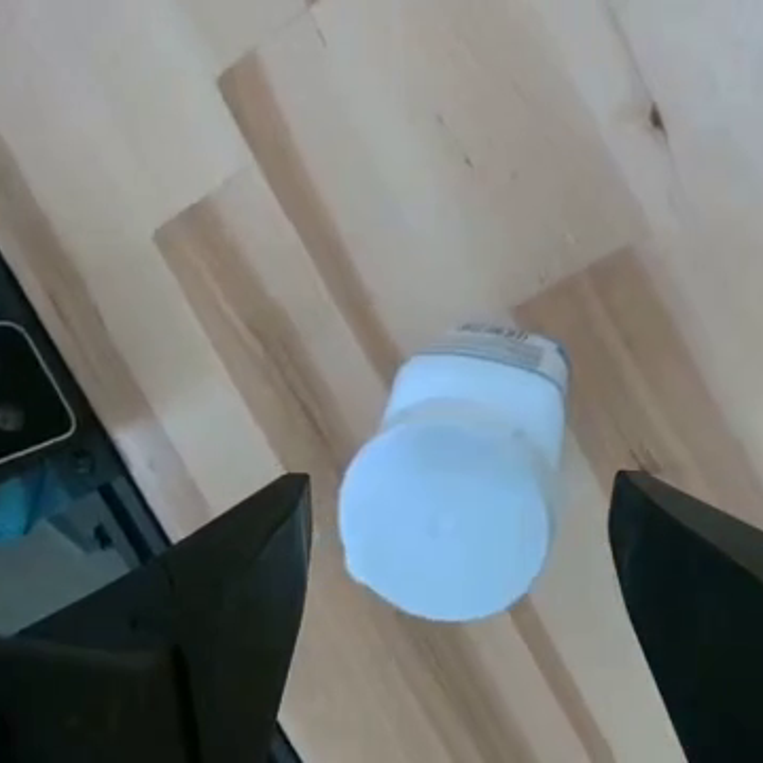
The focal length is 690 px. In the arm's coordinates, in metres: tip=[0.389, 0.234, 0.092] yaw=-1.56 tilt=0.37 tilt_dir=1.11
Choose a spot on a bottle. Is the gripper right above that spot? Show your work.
Bottle: pixel (446, 488)
Going straight down, the gripper lands at: (485, 482)
Offset right in the picture: about -0.007 m
Offset up in the picture: about -0.001 m
Picture right, in the arm's axes = (cos(yaw), sin(yaw)) = (cos(-1.56), sin(-1.56)) = (0.011, -1.000)
Picture up, in the arm's axes = (-sin(yaw), cos(yaw)) = (1.000, 0.011)
Move = offset right * picture right + offset up * picture up = -0.007 * (0.011, -1.000) + (-0.001) * (1.000, 0.011) = (-0.001, 0.007) m
Goal = tip + move = (0.389, 0.234) + (-0.001, 0.007) = (0.388, 0.241) m
Distance to move = sqrt((-0.001)^2 + 0.007^2) = 0.007 m
Lined up (within 0.02 m)? 0.007 < 0.02, so yes
